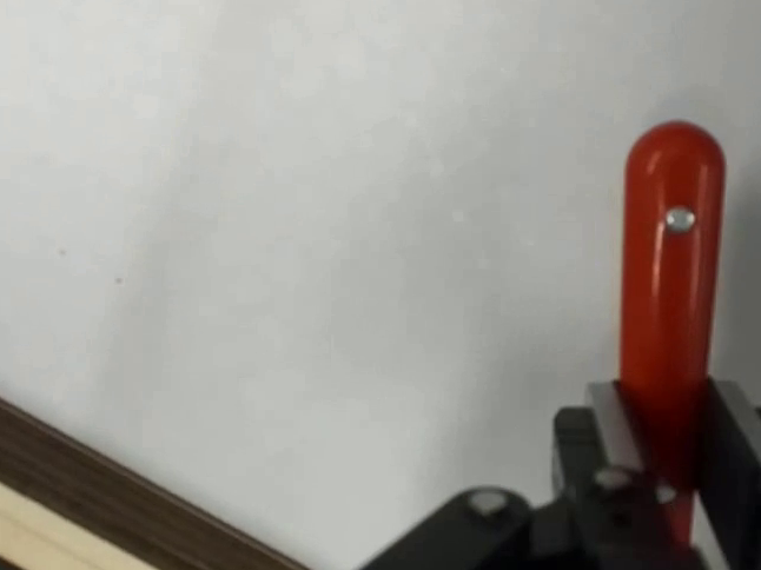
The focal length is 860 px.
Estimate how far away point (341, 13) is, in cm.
18.7
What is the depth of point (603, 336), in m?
0.199
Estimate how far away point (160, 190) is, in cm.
20.1
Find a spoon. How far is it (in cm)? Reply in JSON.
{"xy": [673, 263], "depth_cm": 14.9}
